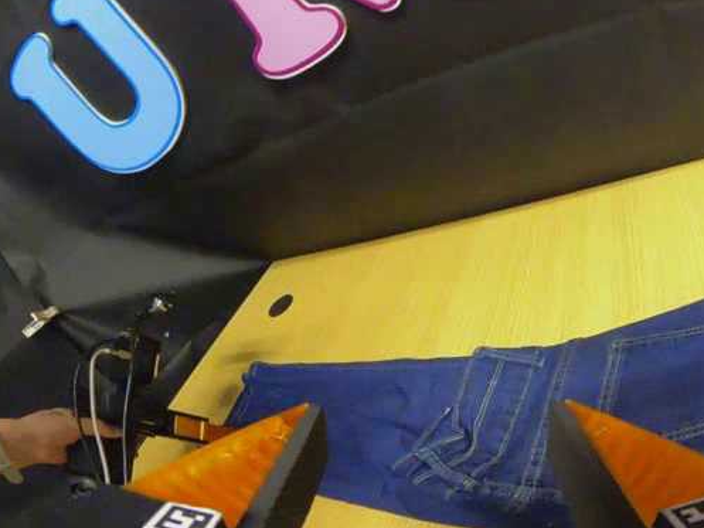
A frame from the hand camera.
Prompt: I wonder if pixel (163, 88) is further away from the camera than pixel (269, 521).
Response: yes

Prompt: Can you tell how far pixel (572, 125) is from the camera, in millimetres?
Response: 376 mm

Prompt: Pixel (495, 91) is how far from the camera, in millimetres?
Response: 373 mm

